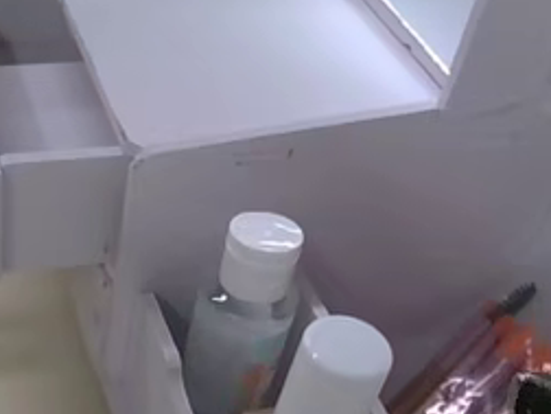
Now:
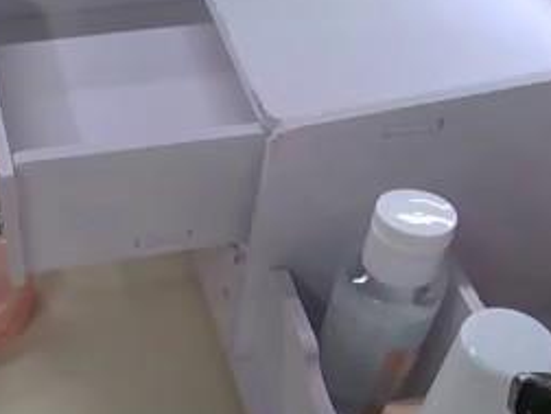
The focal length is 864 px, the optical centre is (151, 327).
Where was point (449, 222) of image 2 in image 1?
[296, 240]
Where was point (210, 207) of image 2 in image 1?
[78, 229]
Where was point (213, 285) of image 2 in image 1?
[85, 311]
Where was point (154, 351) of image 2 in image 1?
[28, 376]
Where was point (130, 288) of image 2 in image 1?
[5, 315]
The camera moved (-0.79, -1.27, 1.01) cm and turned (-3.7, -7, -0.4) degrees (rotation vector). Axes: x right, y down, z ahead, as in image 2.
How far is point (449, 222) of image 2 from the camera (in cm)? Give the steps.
Match in image 1: (296, 240)
Lens distortion: small
Without the rotation = (296, 240) rotated by (3.7, 7, 0.4) degrees = (410, 181)
Disparity in y = 181 - 222 = -41 px
Pixels from centre = 181 - 327 = -146 px
Depth = (focal length * move down - pixels from centre * move ahead) / disparity = (864 * (-1.27) - (-146) * 1.01) / (-41) = (-1097.28 - (-147.46)) / (-41) = -949.82 / (-41) = 23.2 cm
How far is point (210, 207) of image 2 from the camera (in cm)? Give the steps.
Match in image 1: (78, 229)
Lens distortion: small
Without the rotation = (78, 229) rotated by (3.7, 7, 0.4) degrees = (184, 172)
Disparity in y = 172 - 207 = -35 px
Pixels from centre = 172 - 327 = -155 px
Depth = (focal length * move down - pixels from centre * move ahead) / disparity = (864 * (-1.27) - (-155) * 1.01) / (-35) = (-1097.28 - (-156.55)) / (-35) = -940.73 / (-35) = 26.9 cm
